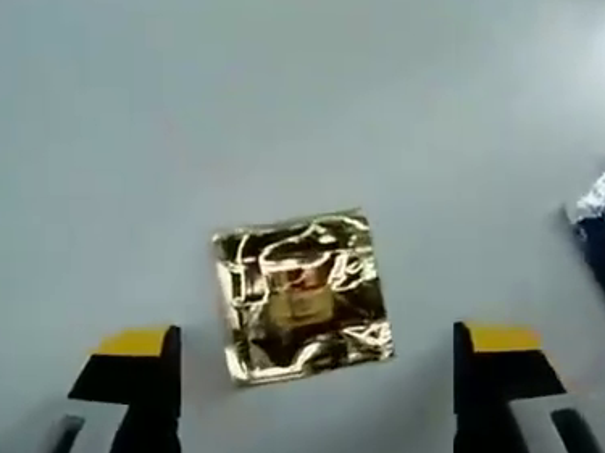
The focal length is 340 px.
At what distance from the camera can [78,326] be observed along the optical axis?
12.8 cm

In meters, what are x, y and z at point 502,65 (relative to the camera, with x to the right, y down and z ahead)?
(0.131, -0.100, 0.175)

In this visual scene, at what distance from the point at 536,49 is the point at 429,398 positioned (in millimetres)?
240

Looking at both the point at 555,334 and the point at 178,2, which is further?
the point at 178,2

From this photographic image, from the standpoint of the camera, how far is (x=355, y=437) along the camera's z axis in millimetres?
117

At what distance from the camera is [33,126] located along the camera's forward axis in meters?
0.159

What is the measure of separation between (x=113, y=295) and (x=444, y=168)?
0.163m

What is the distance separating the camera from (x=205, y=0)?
0.622 ft

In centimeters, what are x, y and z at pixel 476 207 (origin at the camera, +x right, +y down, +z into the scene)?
(8.2, -0.7, 14.6)

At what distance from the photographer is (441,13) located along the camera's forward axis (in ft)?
0.618

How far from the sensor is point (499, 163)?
153mm

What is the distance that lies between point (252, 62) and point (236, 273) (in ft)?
0.374

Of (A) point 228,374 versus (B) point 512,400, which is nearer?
(B) point 512,400

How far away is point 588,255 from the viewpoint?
0.135 m

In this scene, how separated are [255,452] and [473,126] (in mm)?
186

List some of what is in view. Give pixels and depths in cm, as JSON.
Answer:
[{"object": "round white table", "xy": [239, 60], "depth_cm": 17.1}, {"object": "crinkled gold foil sachet", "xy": [302, 297], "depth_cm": 13.5}]

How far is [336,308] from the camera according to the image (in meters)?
0.133

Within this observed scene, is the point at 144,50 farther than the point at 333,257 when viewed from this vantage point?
Yes
